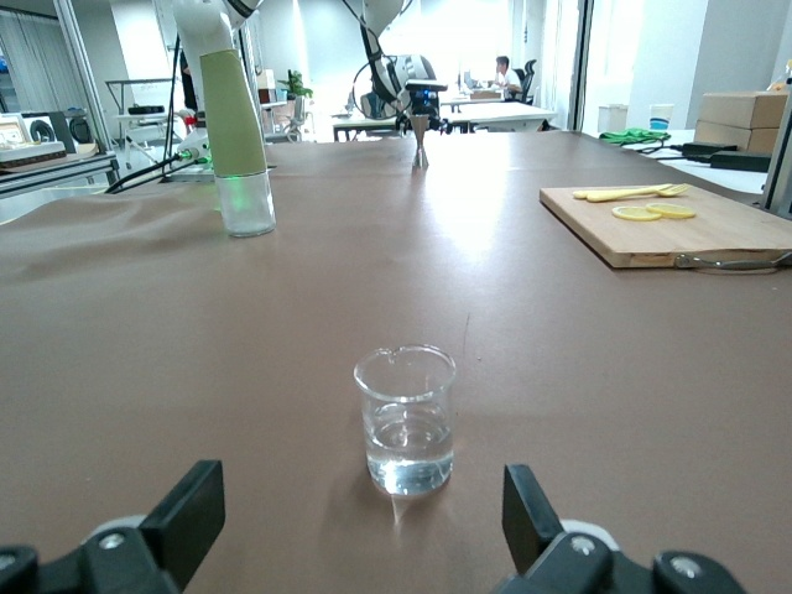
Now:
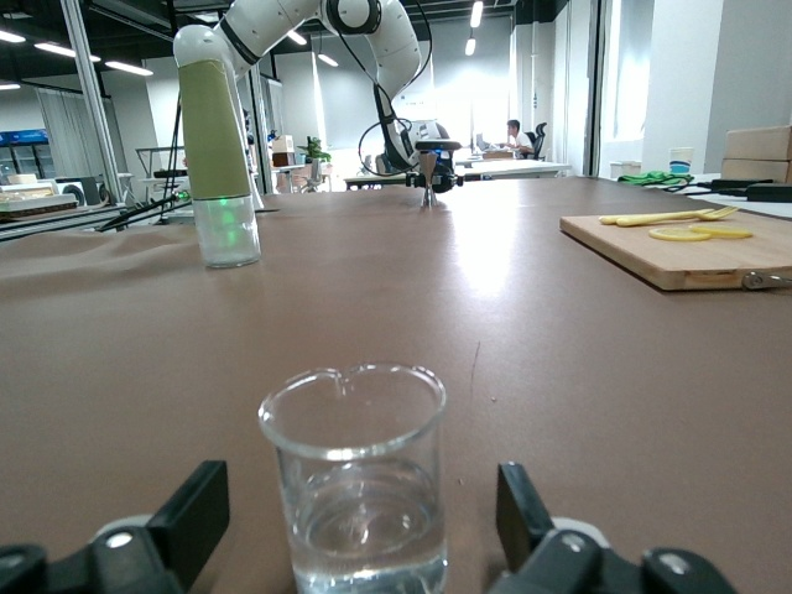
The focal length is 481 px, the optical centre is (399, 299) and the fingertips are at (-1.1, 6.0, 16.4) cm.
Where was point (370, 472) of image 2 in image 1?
[405, 408]
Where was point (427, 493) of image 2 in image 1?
[442, 420]
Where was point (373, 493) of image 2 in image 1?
[409, 420]
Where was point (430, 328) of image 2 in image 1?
[430, 300]
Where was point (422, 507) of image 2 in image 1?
[439, 428]
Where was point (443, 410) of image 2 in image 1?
[454, 377]
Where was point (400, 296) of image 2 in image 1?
[403, 269]
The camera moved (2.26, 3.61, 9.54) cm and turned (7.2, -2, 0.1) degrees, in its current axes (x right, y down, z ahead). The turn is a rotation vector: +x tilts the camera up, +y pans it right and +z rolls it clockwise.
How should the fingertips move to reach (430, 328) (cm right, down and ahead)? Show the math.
In image 1: (430, 300)
Lens distortion: small
With the camera's turn undone = (430, 300) rotated by (-7.2, 2, -0.1) degrees = (447, 361)
Parallax in y = 361 - 328 = 33 px
Pixels from centre = 361 - 299 = 62 px
Depth = (focal length * move down - pixels from centre * move ahead) / parallax = (481 * 3.61 - 62 * 9.54) / 33 = (1736.41 - 591.48) / 33 = 1144.93 / 33 = 34.7 cm
Right of the camera = (x - centre x) * depth / focal length = (430 - 399) * 34.7 / 481 = 2.2 cm
Down from the camera = (y - centre y) * depth / focal length = (328 - 299) * 34.7 / 481 = 2.1 cm
Offset = (right, down, depth) - fingertips = (2.2, 2.1, 34.7) - (-1.1, 6.0, 16.4) = (3.3, -3.9, 18.3) cm
Between the fingers? no
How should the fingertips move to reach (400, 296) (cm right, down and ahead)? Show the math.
In image 1: (403, 269)
Lens distortion: small
With the camera's turn undone = (403, 269) rotated by (-7.2, 2, -0.1) degrees = (420, 330)
Parallax in y = 330 - 296 = 34 px
Pixels from centre = 330 - 299 = 31 px
Depth = (focal length * move down - pixels from centre * move ahead) / parallax = (481 * 3.61 - 31 * 9.54) / 34 = (1736.41 - 295.74) / 34 = 1440.67 / 34 = 42.4 cm
Right of the camera = (x - centre x) * depth / focal length = (400 - 399) * 42.4 / 481 = 0.1 cm
Down from the camera = (y - centre y) * depth / focal length = (296 - 299) * 42.4 / 481 = -0.3 cm
Offset = (right, down, depth) - fingertips = (0.1, -0.3, 42.4) - (-1.1, 6.0, 16.4) = (1.2, -6.3, 26.0) cm
Between the fingers? no
